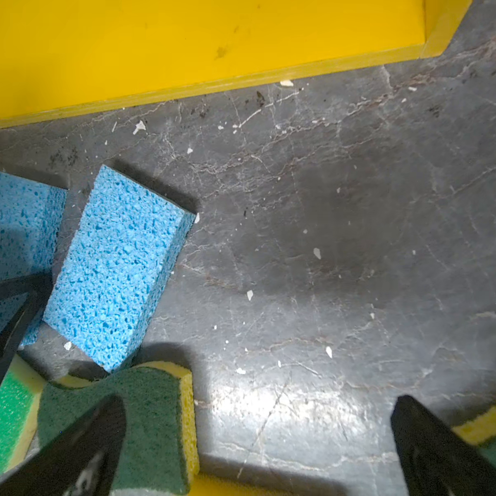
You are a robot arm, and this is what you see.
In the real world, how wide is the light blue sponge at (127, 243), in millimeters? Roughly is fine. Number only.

78

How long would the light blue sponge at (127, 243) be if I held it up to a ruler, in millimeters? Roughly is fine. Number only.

119

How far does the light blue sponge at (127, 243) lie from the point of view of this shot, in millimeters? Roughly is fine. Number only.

194

